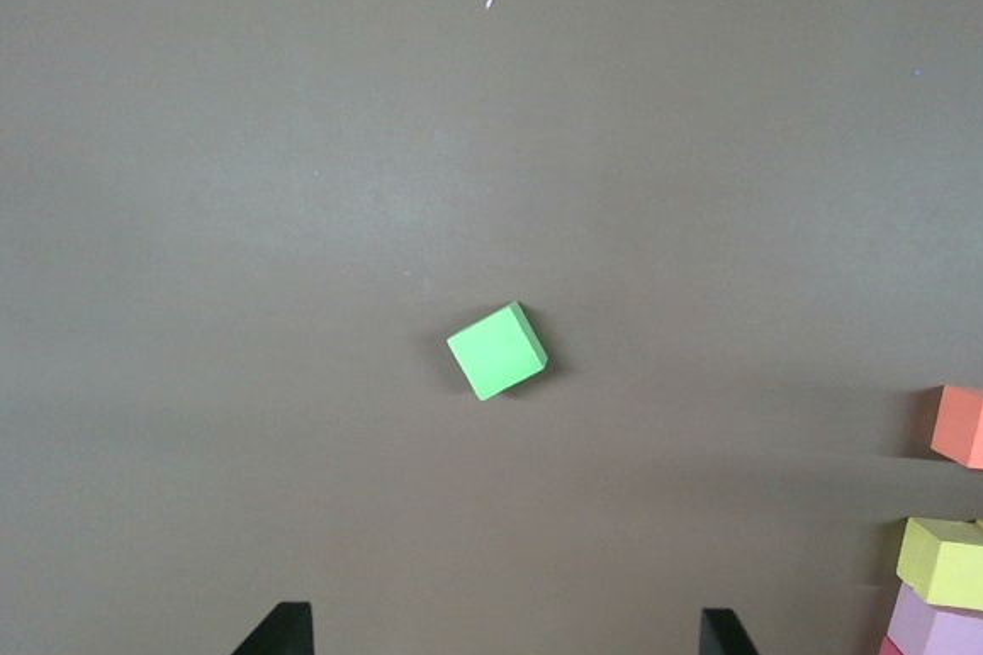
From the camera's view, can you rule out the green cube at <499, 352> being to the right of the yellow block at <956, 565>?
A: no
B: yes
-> B: yes
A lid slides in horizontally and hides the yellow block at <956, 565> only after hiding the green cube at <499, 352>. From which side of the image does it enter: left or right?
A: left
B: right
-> A: left
